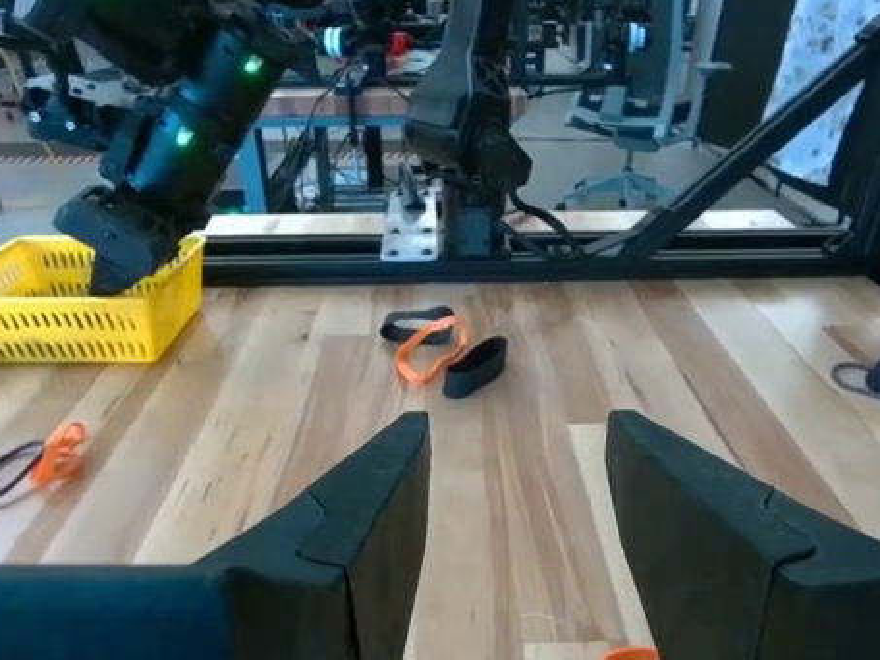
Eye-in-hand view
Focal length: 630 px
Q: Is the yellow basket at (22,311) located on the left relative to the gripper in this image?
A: Yep
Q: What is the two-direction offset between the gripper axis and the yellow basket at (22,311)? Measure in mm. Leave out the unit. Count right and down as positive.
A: [-304, 70]
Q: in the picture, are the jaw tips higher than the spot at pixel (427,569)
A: Yep
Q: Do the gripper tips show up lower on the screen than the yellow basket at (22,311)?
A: Yep
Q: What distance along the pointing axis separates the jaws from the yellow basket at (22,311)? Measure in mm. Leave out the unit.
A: 288
